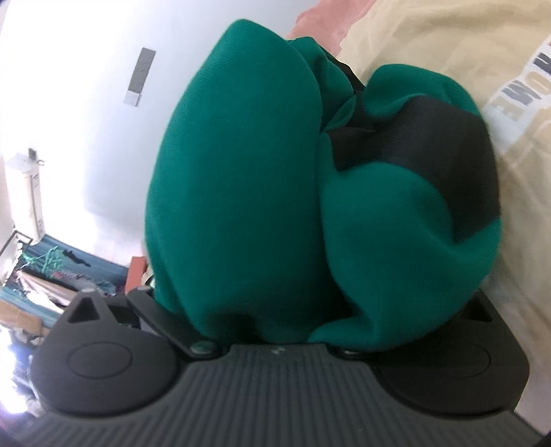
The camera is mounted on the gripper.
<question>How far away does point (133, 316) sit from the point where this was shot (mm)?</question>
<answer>Close to 71 mm.</answer>
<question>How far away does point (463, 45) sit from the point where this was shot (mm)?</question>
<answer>Close to 110 mm.</answer>
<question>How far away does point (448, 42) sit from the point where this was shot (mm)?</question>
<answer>Close to 121 mm.</answer>
